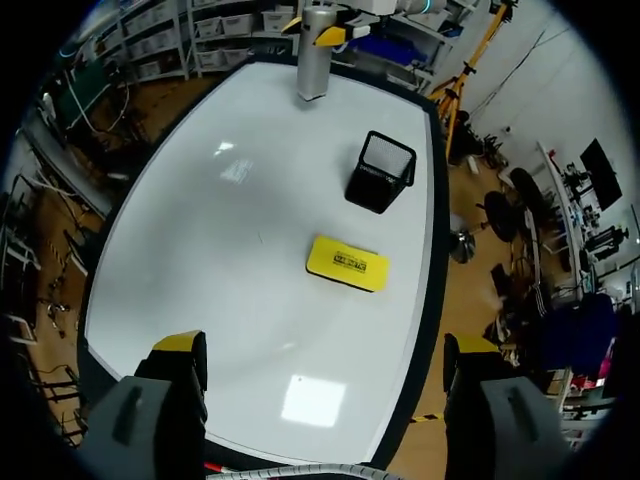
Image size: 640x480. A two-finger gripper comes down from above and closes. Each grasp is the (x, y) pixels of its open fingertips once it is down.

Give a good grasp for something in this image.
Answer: [[353, 158], [408, 188]]

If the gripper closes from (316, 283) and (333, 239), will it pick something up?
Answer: Yes

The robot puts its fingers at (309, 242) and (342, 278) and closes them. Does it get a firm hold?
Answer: No

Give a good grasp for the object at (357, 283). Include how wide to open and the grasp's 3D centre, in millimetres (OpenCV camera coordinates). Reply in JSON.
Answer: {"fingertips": [[339, 291], [352, 245]], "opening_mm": 72, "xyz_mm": [30, 33, 299]}

